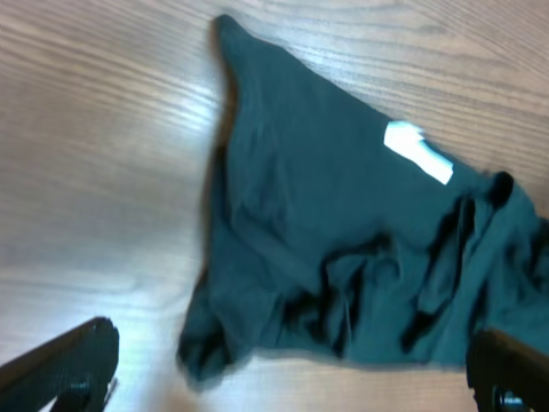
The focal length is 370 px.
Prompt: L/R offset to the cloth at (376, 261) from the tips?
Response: 76 mm to the right

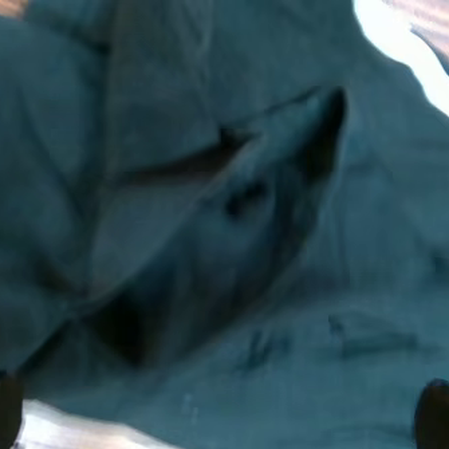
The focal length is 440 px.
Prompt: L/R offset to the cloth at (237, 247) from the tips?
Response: 8 mm to the right

